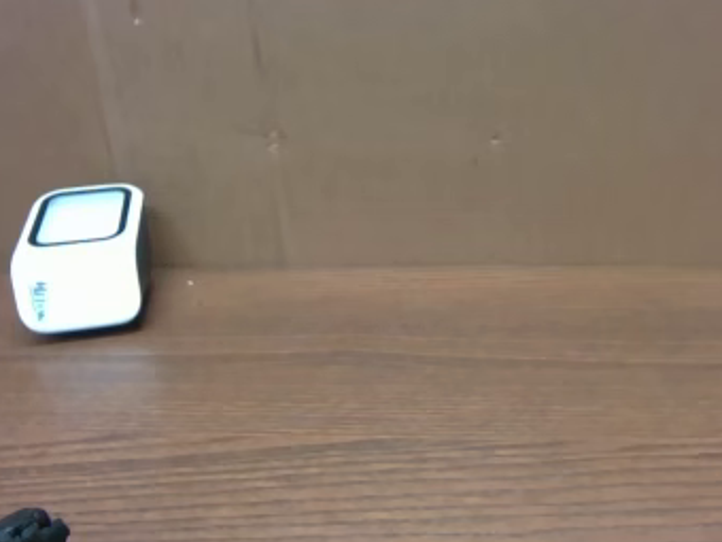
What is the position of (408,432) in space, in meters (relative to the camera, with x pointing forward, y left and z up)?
(0.406, -0.029, -0.096)

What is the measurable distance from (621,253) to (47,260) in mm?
464

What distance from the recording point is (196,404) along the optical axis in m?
0.453

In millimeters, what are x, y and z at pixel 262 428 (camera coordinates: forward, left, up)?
(422, 59, -96)

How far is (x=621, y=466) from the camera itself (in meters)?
0.361

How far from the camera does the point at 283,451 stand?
0.400 m

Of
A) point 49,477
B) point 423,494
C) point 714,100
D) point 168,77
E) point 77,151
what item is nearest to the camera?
point 423,494

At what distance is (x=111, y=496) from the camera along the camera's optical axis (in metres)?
0.378

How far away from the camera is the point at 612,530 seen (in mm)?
321

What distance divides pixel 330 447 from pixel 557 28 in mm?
360

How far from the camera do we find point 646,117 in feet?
1.784

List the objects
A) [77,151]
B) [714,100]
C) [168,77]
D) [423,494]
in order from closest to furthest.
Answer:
[423,494], [714,100], [168,77], [77,151]

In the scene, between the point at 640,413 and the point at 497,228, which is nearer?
the point at 640,413

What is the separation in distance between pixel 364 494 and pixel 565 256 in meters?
0.329

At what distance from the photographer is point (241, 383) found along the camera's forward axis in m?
0.470

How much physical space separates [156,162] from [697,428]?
1.607ft

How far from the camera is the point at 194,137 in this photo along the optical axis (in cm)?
61.8

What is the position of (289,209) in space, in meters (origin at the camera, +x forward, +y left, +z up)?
(0.630, 0.062, 0.055)

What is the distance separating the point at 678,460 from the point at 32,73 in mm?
588

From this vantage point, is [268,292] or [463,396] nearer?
[463,396]

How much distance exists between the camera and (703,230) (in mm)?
573

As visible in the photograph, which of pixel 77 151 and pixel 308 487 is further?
pixel 77 151

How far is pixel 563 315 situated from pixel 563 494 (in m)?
0.201
